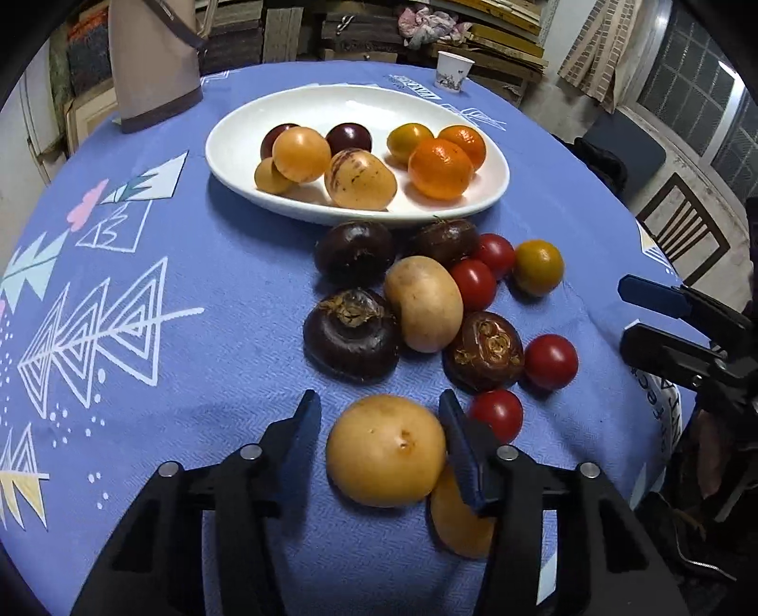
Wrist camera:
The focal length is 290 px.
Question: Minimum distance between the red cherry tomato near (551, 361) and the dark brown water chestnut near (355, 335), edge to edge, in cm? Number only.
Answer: 6.8

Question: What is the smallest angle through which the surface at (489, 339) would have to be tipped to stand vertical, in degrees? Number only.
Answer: 87

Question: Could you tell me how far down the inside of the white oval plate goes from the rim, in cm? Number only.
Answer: 3.2

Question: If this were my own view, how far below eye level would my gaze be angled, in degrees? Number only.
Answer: 57

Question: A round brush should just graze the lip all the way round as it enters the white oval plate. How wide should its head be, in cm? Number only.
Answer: 24.8

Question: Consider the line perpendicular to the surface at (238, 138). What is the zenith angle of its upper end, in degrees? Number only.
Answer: 44

